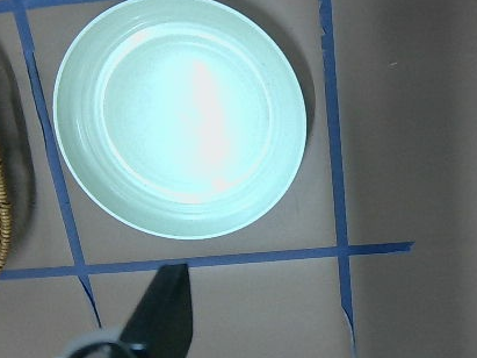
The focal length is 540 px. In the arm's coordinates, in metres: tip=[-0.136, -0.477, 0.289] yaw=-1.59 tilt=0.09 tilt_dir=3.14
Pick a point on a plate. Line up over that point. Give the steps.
Plate: at (181, 116)
Spot straight below the gripper: (334, 87)
Gap right in the picture ≈ -0.125 m
Gap up in the picture ≈ -0.021 m
Picture right, in the arm's axes = (cos(yaw), sin(yaw)) = (cos(-1.59), sin(-1.59)) = (-0.019, -1.000)
Picture up, in the arm's axes = (-sin(yaw), cos(yaw)) = (1.000, -0.019)
Move = gap right · picture right + gap up · picture up = -0.125 · (-0.019, -1.000) + (-0.021) · (1.000, -0.019) = (-0.019, 0.125) m
Goal = tip + move = (-0.136, -0.477) + (-0.019, 0.125) = (-0.155, -0.352) m
Length of the move = √((-0.019)² + 0.125²) = 0.126 m
Lined up before moving (within 0.02 m)? 0.126 ≥ 0.02, so no
